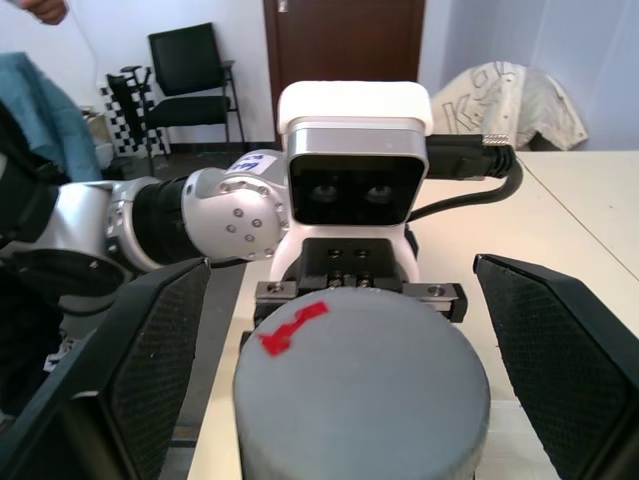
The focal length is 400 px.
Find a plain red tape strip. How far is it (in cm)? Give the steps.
Pixel: (276, 344)
Opposite edges: (263, 348), (327, 308)
Size in the image = sqrt((327 - 263)**2 + (348 - 308)**2) = 75 px
True size ~ 1.6 cm
Depth = focal length * true size / size in the image = 400 * 1.6 / 75 = 8.5 cm
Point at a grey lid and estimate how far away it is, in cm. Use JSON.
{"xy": [375, 394], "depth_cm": 7.1}
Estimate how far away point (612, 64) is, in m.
0.93
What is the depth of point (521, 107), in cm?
116.0
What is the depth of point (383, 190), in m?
0.14
